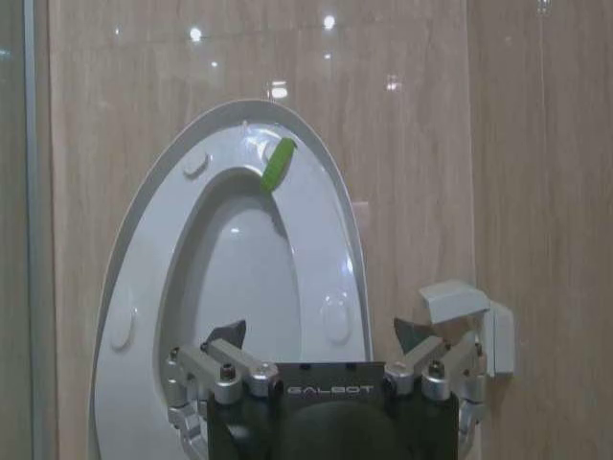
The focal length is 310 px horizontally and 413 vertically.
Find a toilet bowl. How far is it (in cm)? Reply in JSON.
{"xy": [214, 251], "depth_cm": 50.1}
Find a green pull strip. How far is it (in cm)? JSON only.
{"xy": [280, 160], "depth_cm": 45.8}
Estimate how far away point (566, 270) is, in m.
0.44
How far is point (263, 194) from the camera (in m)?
0.49
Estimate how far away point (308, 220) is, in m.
0.43
